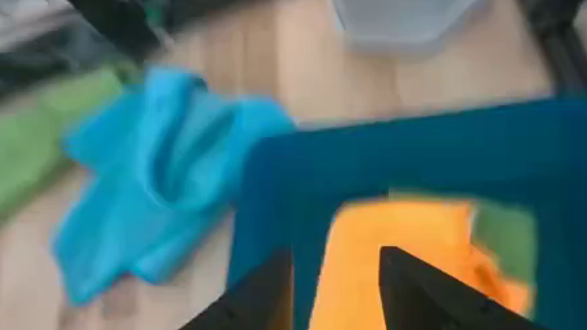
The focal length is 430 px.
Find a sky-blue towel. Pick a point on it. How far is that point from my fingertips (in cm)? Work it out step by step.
Where the fingertips would meet: pixel (337, 260), depth ≈ 10.9 cm
Sky-blue towel: pixel (155, 178), depth ≈ 32.4 cm
Forward = object depth - fingertip depth = 32.4 - 10.9 = 21.5 cm
Right of the fingertips ≈ -11.6 cm
Down from the fingertips ≈ -2.4 cm
Distance = sqrt(forward^2 + right^2 + down^2) = sqrt(21.5^2 + (-11.6)^2 + (-2.4)^2) = 24.5 cm
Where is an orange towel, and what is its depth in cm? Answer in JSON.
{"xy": [366, 305], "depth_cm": 21.1}
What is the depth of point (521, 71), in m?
0.290
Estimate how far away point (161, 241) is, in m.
0.327
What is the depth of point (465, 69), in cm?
30.8
